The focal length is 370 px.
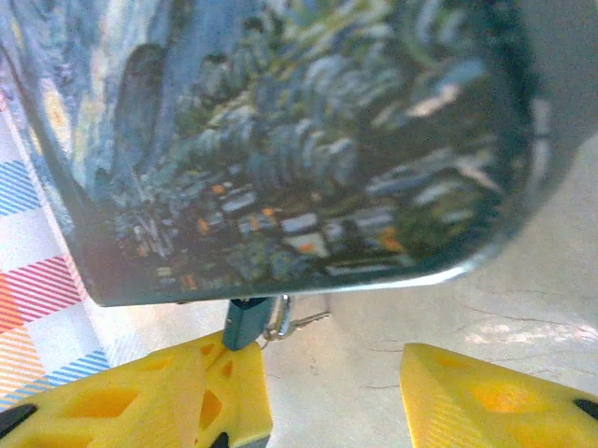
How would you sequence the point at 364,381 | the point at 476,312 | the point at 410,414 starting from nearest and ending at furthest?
the point at 410,414 → the point at 476,312 → the point at 364,381

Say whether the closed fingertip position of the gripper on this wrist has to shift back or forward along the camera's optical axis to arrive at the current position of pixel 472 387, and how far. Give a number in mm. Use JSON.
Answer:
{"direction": "back", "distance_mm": 24}

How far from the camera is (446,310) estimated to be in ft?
0.41

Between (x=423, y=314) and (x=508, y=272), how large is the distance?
35 mm

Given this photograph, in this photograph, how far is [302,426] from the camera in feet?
0.70

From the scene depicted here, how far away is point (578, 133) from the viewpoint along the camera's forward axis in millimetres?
84

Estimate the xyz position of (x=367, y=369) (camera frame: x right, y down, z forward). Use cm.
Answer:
(3.2, 6.3, 15.9)

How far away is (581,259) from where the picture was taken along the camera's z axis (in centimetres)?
9.2

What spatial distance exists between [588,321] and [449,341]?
41mm

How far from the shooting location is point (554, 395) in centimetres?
6.4

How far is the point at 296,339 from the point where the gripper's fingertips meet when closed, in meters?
0.10

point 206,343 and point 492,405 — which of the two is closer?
point 492,405

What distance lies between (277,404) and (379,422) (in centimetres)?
8.3

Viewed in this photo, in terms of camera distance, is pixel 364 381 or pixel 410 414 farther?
pixel 364 381

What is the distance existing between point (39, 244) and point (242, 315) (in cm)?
62.9

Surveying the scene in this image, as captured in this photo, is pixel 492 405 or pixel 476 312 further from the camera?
pixel 476 312

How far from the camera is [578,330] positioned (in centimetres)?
9.7

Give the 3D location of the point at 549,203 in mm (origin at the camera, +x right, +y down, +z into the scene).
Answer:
(65, -6, 93)

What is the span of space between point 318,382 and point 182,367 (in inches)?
4.98

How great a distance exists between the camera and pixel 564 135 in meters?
0.09

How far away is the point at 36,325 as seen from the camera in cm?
58.3

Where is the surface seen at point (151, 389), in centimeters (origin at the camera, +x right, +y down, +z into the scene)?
(-2.7, 3.1, 6.8)

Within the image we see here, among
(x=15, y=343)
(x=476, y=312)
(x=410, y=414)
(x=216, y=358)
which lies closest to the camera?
(x=410, y=414)

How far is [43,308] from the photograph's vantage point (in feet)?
1.95

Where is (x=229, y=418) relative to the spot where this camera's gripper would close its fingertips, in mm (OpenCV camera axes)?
(-24, 33, 35)

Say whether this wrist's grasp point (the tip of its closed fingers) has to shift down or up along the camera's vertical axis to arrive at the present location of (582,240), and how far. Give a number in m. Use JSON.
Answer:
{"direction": "up", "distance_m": 0.031}

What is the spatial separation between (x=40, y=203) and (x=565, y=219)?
73.4 cm
